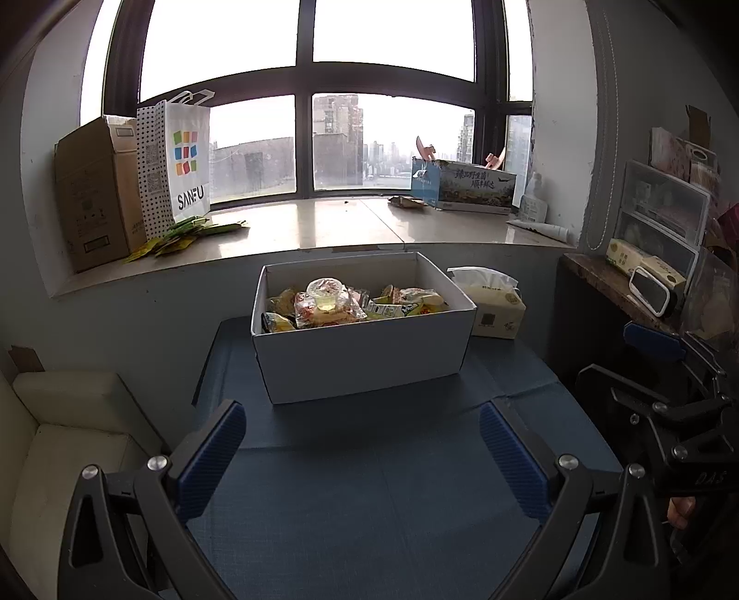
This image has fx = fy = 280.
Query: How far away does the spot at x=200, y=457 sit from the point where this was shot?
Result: 71mm
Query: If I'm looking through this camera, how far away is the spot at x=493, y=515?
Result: 236mm
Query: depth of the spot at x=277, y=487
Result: 270mm
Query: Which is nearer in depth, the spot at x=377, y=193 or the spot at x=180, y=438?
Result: the spot at x=180, y=438
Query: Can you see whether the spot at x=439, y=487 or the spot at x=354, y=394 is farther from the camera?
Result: the spot at x=354, y=394
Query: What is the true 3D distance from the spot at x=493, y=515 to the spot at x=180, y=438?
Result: 911mm
